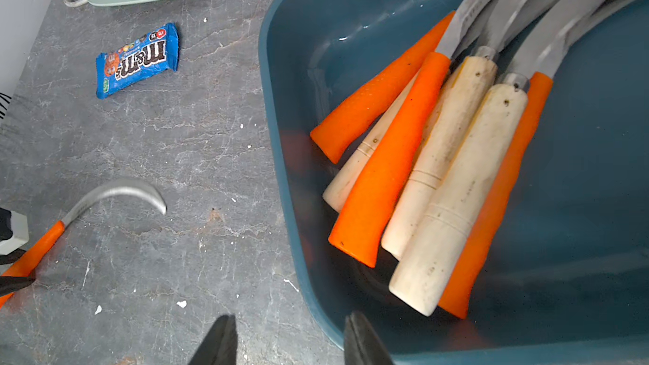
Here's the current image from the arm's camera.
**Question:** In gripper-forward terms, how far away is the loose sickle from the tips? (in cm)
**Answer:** 24.2

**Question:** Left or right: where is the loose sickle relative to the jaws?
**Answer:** left

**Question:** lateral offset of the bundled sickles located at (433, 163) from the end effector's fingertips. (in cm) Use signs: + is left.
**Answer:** -8.6

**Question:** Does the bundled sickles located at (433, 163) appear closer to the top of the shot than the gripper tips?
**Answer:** yes

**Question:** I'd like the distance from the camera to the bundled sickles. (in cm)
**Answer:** 19.2

